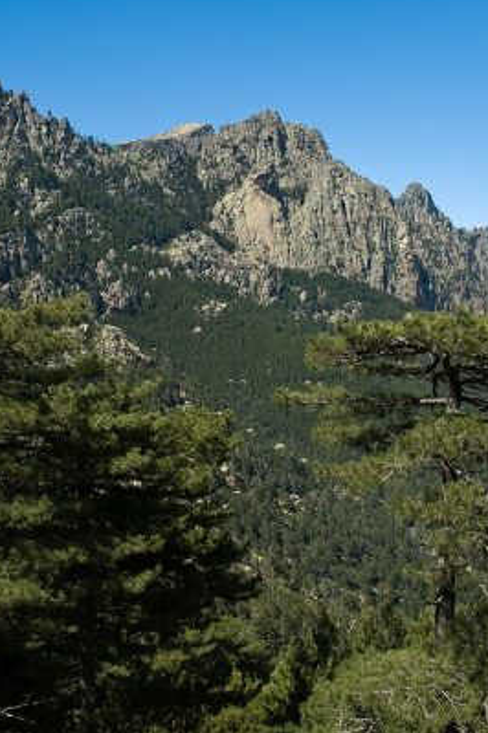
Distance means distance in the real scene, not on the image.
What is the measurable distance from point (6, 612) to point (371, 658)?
6.12m

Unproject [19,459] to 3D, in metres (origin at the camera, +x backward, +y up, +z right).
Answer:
(-13.73, -1.60, -3.87)

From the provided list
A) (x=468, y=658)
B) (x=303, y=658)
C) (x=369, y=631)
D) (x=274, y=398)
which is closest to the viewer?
(x=468, y=658)

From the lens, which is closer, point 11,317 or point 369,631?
point 11,317

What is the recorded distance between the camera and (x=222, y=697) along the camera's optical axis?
27562mm

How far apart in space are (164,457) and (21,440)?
4.38 m

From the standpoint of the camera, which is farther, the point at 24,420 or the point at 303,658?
the point at 303,658

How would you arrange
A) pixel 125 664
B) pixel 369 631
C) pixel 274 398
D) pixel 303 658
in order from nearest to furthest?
1. pixel 274 398
2. pixel 125 664
3. pixel 369 631
4. pixel 303 658

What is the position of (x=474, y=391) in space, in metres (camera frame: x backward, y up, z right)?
(-14.54, -0.48, 4.37)

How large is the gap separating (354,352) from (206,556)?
8.26 m

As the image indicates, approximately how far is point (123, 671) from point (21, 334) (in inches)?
316

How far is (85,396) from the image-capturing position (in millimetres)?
14609

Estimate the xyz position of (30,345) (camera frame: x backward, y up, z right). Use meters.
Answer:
(-12.80, 0.35, -3.46)

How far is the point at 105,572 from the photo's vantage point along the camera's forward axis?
15.5 m

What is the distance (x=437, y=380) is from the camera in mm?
14037

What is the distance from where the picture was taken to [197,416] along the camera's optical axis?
2112 centimetres

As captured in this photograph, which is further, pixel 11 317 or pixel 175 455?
pixel 175 455

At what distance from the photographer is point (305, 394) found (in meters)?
14.4

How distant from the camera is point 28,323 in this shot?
12.8 metres

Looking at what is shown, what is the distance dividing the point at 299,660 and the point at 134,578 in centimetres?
2189

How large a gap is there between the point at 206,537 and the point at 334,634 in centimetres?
2724

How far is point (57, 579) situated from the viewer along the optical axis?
1455 centimetres

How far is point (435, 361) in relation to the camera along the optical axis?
13931 millimetres
